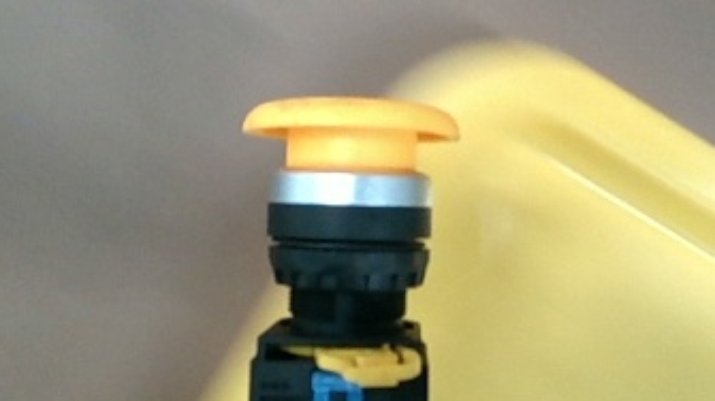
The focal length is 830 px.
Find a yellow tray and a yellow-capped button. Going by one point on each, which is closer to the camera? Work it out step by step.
Yellow tray: at (681, 365), depth ≈ 24.2 cm
Yellow-capped button: at (359, 135), depth ≈ 14.0 cm
Compare the depths: 14.0 < 24.2
Answer: yellow-capped button
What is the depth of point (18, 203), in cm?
23.2
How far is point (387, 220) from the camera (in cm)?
13.7
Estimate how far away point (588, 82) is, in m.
0.202
